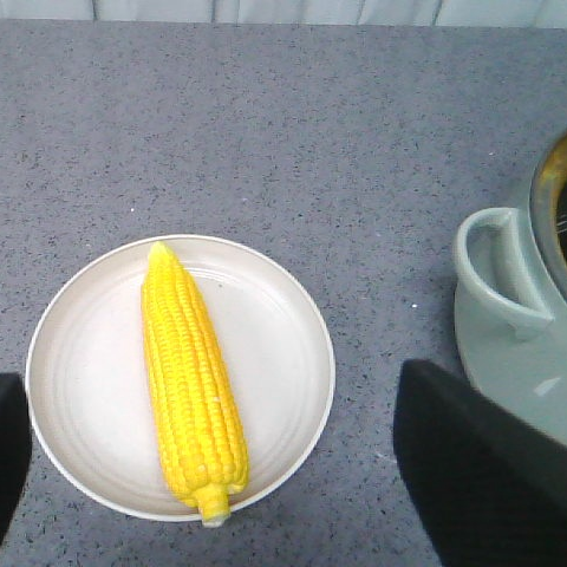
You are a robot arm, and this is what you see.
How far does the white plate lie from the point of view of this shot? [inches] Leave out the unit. 14.8
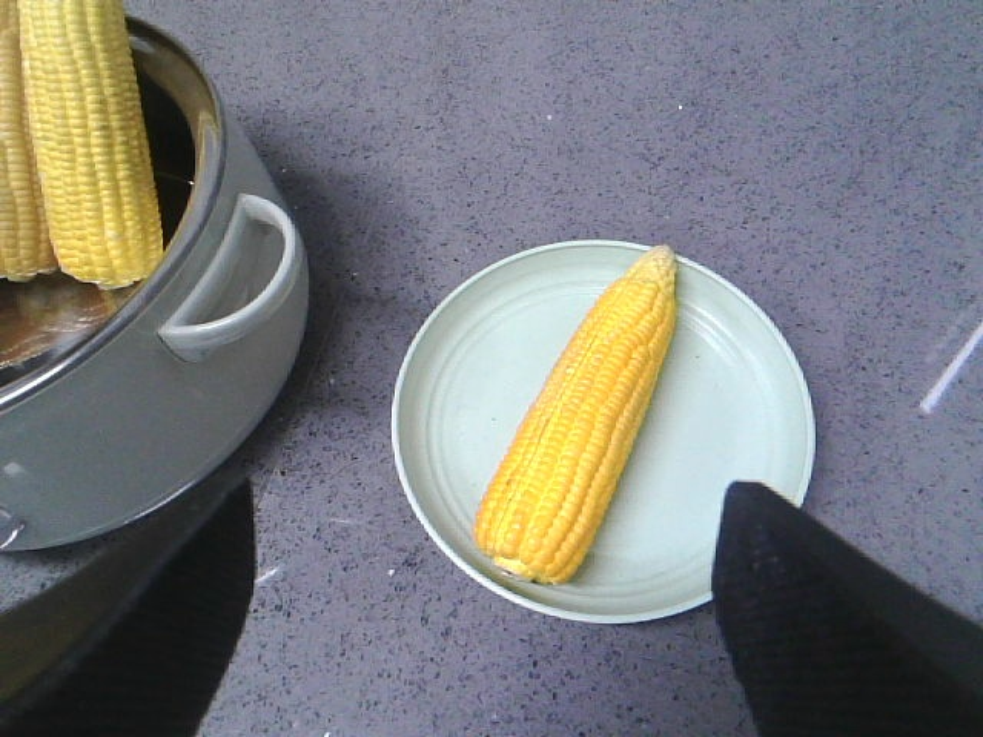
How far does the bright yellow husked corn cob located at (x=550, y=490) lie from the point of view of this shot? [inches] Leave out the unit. 12.8
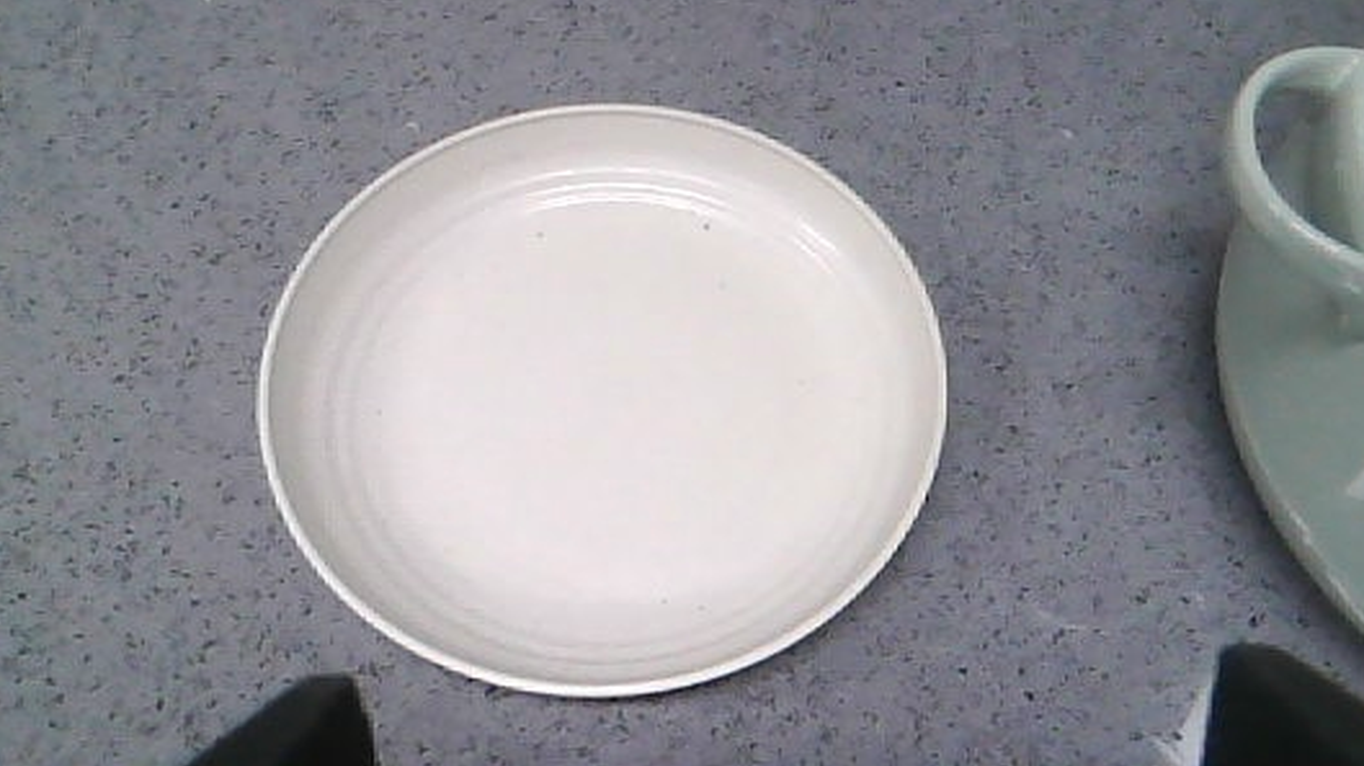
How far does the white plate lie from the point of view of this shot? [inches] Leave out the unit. 15.5
